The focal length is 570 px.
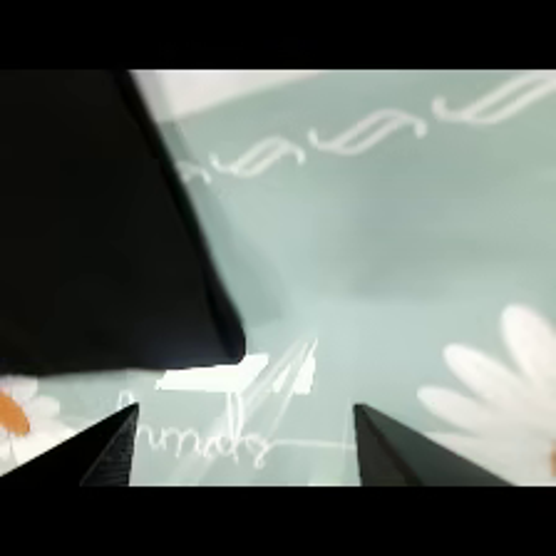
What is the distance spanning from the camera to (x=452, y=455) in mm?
149

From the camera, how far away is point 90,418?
328mm

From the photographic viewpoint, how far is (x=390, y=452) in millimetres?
160
